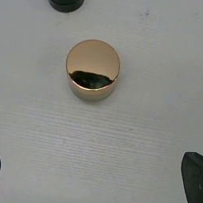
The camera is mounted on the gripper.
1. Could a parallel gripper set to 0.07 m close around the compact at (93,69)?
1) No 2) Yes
2) Yes
